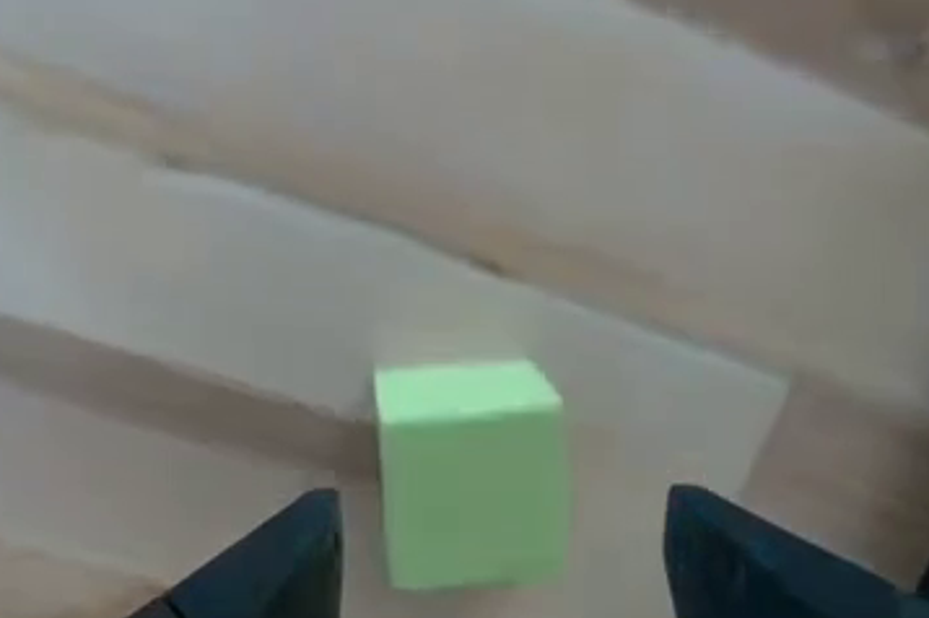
Project the fingertip-to-green cube near (470, 471) vector onto the approach axis: how long is it?
[A] 0.7 inches [B] 1.1 inches
Answer:
B
How far do I need to slide sideways to line up with the green cube near (470, 471)?
Answer:
Left: 0.2 inches.
